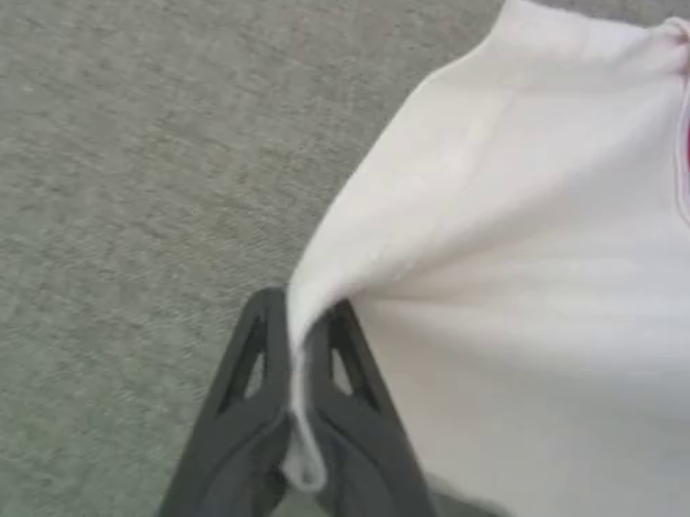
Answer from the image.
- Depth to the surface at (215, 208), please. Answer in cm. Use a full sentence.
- Measured from the camera, the surface at (215, 208) is 13.9 cm away.
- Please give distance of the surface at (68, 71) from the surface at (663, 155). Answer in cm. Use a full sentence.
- In the real scene, the surface at (68, 71) and the surface at (663, 155) are separated by 14.2 cm, point to point.
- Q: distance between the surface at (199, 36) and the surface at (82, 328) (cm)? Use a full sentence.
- From the surface at (199, 36) to the surface at (82, 328) it is 7.0 cm.
